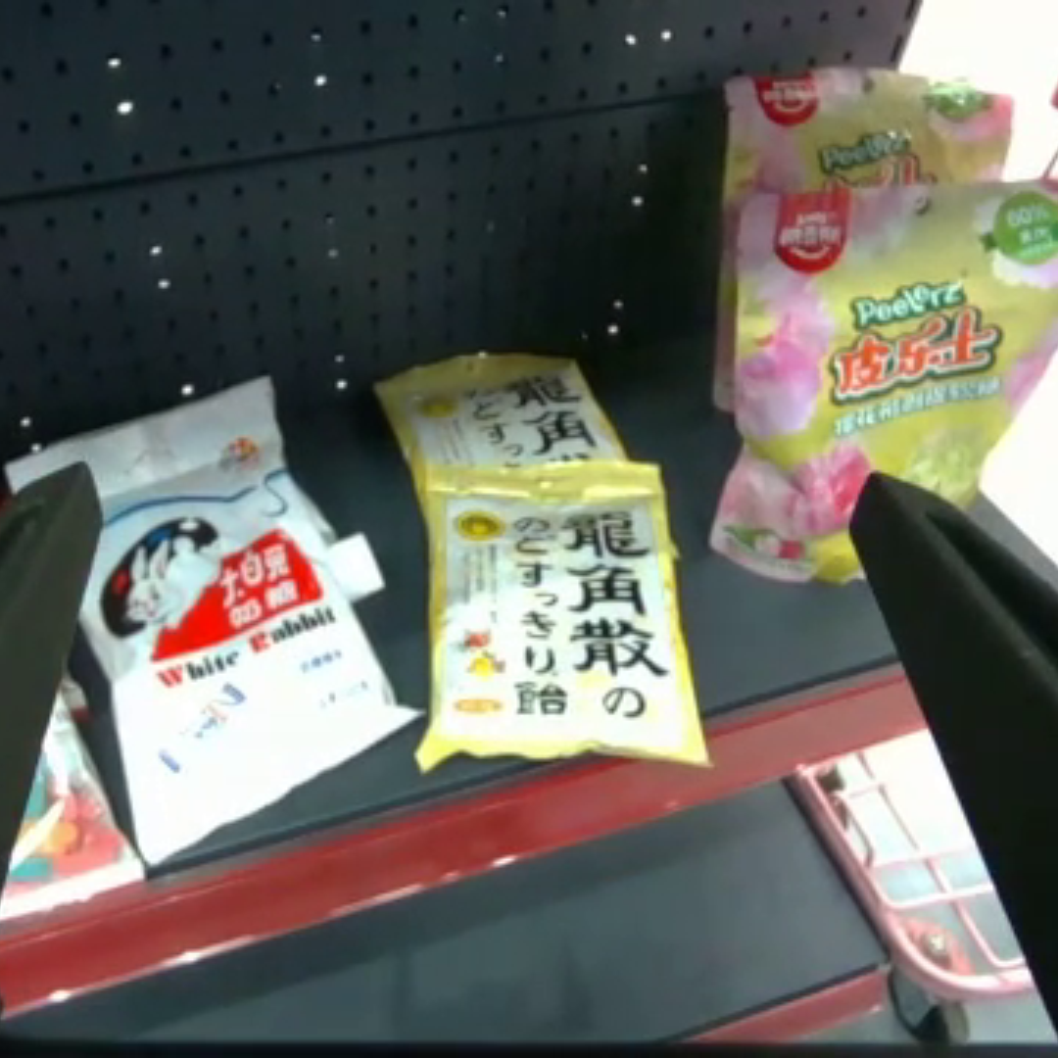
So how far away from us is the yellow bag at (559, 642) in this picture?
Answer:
That's 46.9 centimeters.
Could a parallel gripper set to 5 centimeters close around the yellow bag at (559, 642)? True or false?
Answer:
false
